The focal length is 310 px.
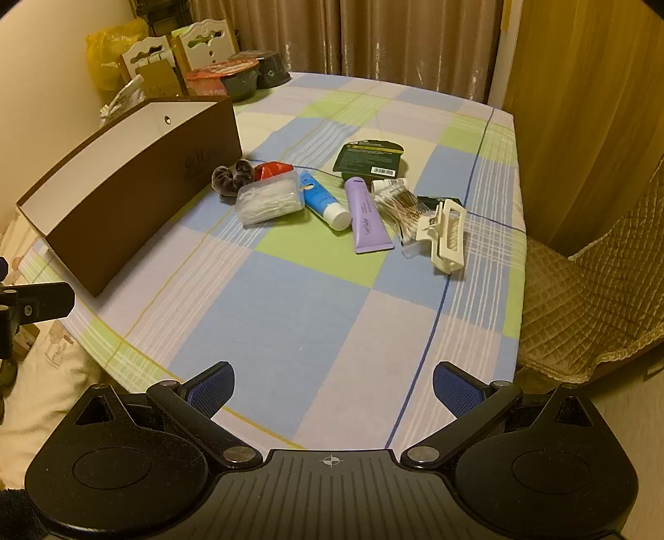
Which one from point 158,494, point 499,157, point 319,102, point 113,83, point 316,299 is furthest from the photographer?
point 113,83

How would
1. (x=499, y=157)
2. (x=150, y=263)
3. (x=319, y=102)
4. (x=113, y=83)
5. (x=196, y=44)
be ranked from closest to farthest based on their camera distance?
(x=150, y=263) < (x=499, y=157) < (x=319, y=102) < (x=196, y=44) < (x=113, y=83)

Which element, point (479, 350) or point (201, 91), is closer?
point (479, 350)

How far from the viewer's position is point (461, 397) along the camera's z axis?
0.098m

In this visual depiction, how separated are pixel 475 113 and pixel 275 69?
50.8 cm

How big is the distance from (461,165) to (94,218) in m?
0.542

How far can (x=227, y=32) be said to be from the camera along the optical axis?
116.7 cm

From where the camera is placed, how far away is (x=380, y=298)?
327mm

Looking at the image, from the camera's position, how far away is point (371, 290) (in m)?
0.334

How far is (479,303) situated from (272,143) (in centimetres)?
43.4

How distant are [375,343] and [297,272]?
0.393 feet

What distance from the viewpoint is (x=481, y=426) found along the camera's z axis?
6.2cm

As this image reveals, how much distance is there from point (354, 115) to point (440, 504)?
656 millimetres

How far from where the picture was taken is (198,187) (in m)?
0.451

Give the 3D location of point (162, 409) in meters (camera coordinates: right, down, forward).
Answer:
(-0.045, 0.037, 0.069)

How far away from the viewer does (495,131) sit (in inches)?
21.75

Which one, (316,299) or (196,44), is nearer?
(316,299)

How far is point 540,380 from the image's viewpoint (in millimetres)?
586

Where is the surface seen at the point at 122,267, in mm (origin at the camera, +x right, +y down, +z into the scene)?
(-290, -8, 367)

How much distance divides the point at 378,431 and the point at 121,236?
38.4 cm

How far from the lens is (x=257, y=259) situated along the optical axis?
367 mm

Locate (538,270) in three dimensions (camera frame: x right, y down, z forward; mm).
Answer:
(551, -8, 709)

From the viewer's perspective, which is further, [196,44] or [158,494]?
[196,44]
